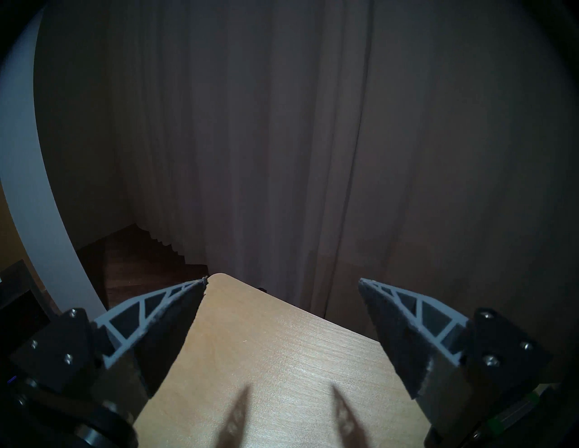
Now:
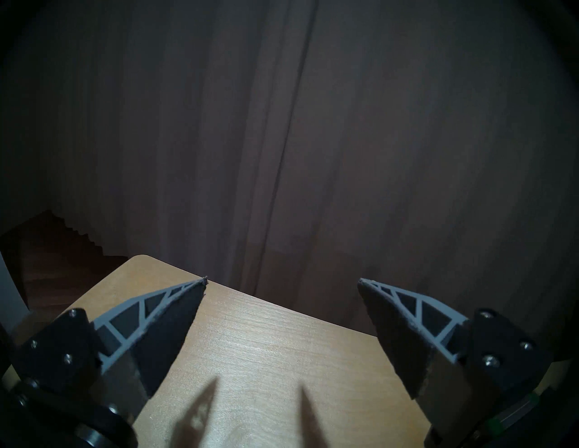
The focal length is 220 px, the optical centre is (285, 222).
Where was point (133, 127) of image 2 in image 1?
[207, 148]
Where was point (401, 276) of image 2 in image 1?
[490, 292]
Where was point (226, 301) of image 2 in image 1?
[301, 325]
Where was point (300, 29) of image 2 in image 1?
[361, 31]
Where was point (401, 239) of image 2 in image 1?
[491, 250]
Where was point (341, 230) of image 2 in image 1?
[423, 242]
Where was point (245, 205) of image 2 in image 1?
[316, 217]
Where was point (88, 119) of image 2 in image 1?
[165, 142]
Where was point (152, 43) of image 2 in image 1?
[216, 66]
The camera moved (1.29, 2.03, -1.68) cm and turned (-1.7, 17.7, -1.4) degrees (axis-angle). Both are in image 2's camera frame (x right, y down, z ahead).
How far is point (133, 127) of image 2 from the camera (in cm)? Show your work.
Same point in image 1: (207, 148)
Lens distortion: too large to triangulate
Estimated depth ~ 84.7 cm
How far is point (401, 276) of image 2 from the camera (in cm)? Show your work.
Same point in image 1: (490, 292)
Lens distortion: too large to triangulate
Estimated depth ~ 82.0 cm
